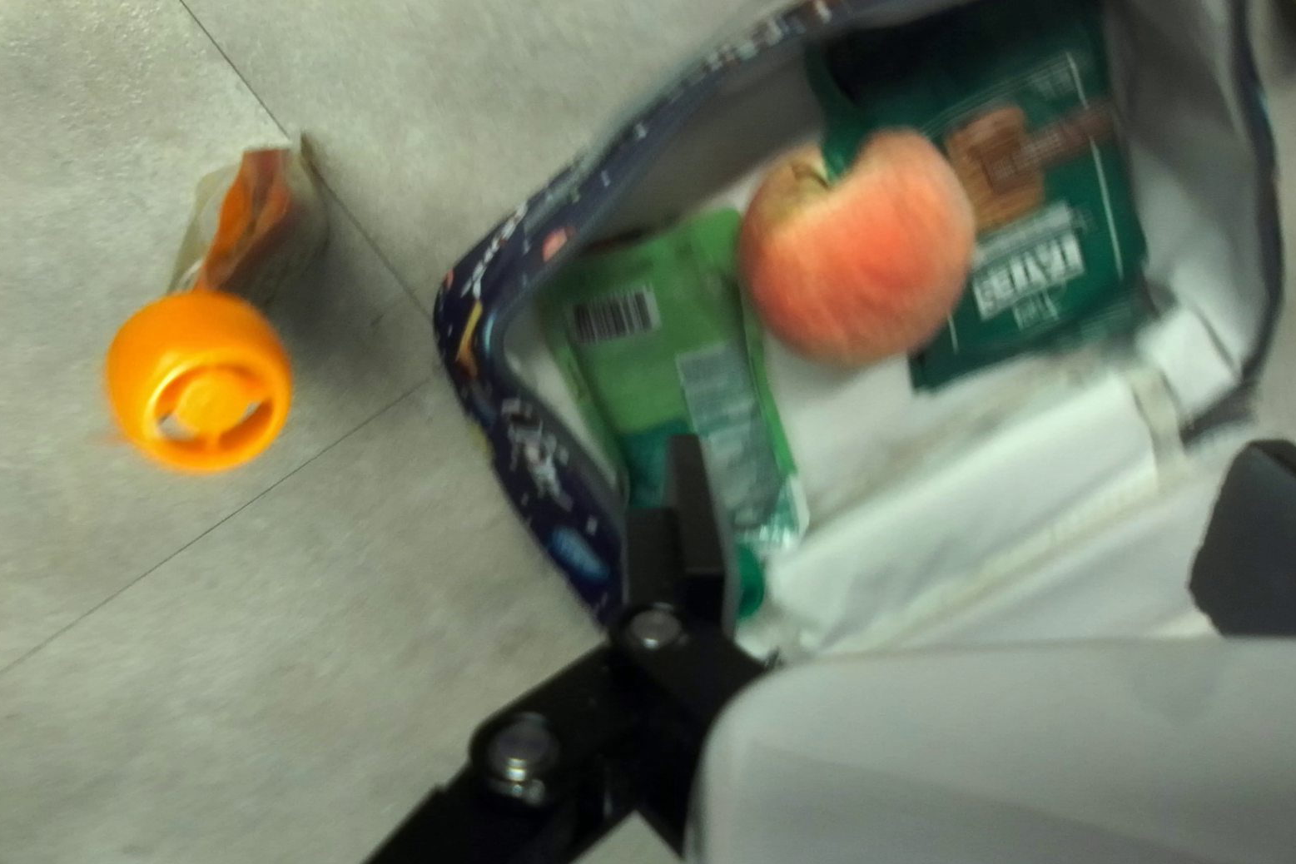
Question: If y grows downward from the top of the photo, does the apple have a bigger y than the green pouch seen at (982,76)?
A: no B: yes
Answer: B

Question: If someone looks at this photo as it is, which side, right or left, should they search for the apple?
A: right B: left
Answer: A

